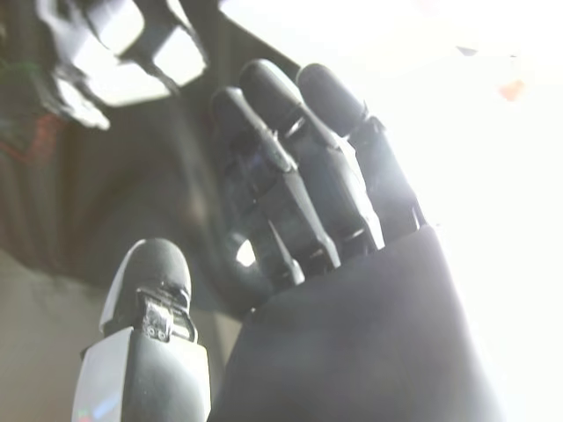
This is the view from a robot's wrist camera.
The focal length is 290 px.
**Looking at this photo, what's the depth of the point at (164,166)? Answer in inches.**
About 32.0 inches.

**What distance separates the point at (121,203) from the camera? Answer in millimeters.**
Approximately 833 millimeters.

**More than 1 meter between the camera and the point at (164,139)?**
no

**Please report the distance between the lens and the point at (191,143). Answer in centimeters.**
Its depth is about 79.9 centimeters.

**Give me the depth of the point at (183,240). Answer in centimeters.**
It's 90.7 centimeters away.

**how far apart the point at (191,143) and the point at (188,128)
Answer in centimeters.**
It's about 3.9 centimeters.

